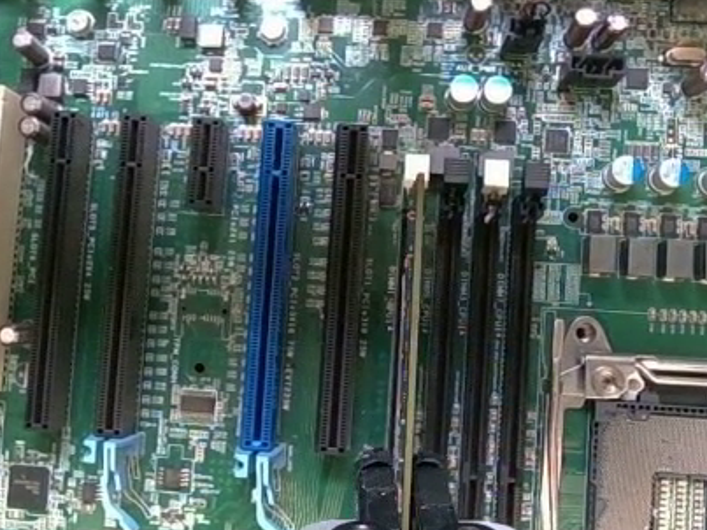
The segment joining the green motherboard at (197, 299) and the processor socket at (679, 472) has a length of 14.1 cm.
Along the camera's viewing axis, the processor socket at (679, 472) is 18.5 cm out.
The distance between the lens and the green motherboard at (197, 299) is 19.7 cm.
